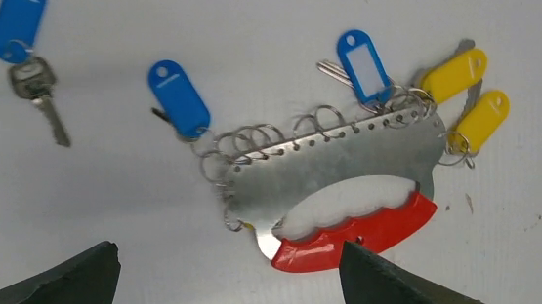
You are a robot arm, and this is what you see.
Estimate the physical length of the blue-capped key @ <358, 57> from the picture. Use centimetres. 4.8 centimetres
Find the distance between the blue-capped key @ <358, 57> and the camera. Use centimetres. 23.6 centimetres
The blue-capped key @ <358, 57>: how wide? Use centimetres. 2.2 centimetres
